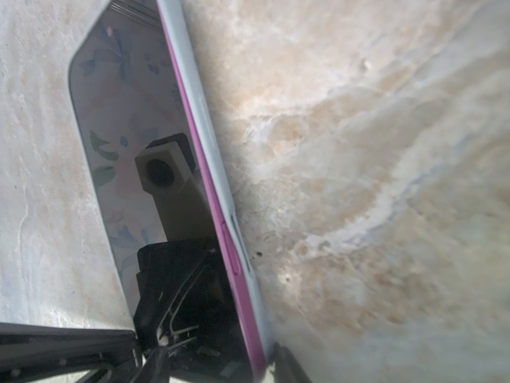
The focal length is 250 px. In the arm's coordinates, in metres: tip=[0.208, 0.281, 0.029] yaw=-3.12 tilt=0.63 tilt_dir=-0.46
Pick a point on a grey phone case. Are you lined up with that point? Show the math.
Grey phone case: at (210, 133)
Where the gripper would land if lowered vertically: (226, 351)
Offset right in the image ≈ -0.009 m
Offset up in the image ≈ 0.079 m
Image right, in the arm's axes = (cos(yaw), sin(yaw)) = (cos(-3.12), sin(-3.12)) = (-1.000, -0.022)
Image up, in the arm's axes = (-sin(yaw), cos(yaw)) = (0.022, -1.000)
Move = offset right × image right + offset up × image up = -0.009 × (-1.000, -0.022) + 0.079 × (0.022, -1.000) = (0.011, -0.079) m
Target = tip + move = (0.208, 0.281) + (0.011, -0.079) = (0.219, 0.202) m
Distance to move = √(0.011² + (-0.079)²) = 0.080 m
Lined up (within 0.02 m)? 0.080 ≥ 0.02, so no
